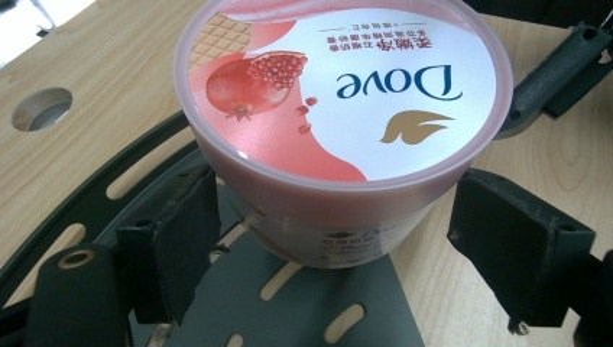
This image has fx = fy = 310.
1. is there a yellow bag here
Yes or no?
no
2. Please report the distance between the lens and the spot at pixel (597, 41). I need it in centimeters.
8.7
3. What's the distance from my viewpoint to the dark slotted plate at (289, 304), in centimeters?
16.9
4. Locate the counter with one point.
(93, 58)
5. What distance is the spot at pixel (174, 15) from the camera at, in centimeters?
32.0
